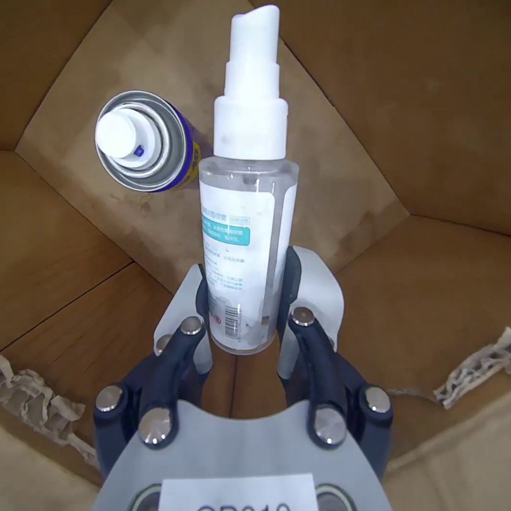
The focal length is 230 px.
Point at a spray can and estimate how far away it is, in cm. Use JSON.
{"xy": [147, 146], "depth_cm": 9.5}
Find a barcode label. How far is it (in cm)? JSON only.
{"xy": [232, 313], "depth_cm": 10.5}
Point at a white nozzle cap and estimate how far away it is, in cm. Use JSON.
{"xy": [251, 112], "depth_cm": 6.9}
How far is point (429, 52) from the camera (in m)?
0.075
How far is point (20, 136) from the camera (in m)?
0.182
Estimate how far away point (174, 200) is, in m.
0.202
